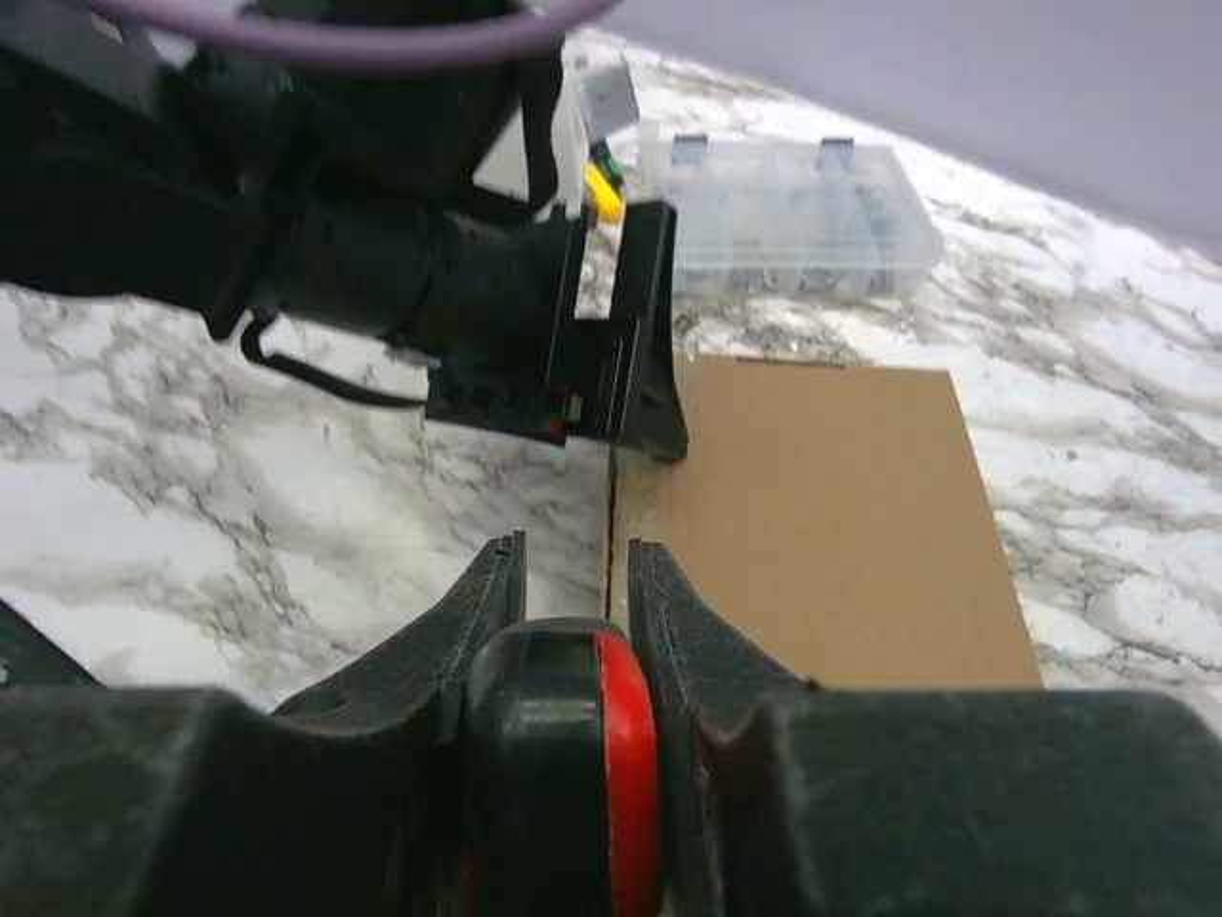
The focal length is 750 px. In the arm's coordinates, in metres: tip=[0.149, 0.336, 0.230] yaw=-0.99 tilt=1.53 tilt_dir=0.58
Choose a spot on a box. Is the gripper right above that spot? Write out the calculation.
Box: pixel (825, 514)
Going straight down, the gripper lands at: (576, 824)
Offset right in the image ≈ 0.113 m
Offset up in the image ≈ 0.120 m
Image right, in the arm's axes = (cos(yaw), sin(yaw)) = (cos(-0.99), sin(-0.99)) = (0.549, -0.836)
Image up, in the arm's axes = (-sin(yaw), cos(yaw)) = (0.836, 0.549)
Move = offset right × image right + offset up × image up = 0.113 × (0.549, -0.836) + 0.120 × (0.836, 0.549) = (0.162, -0.029) m
Goal = tip + move = (0.149, 0.336) + (0.162, -0.029) = (0.311, 0.307) m
Length of the move = √(0.162² + (-0.029)²) = 0.165 m
Lined up (within 0.02 m)? 0.165 ≥ 0.02, so no
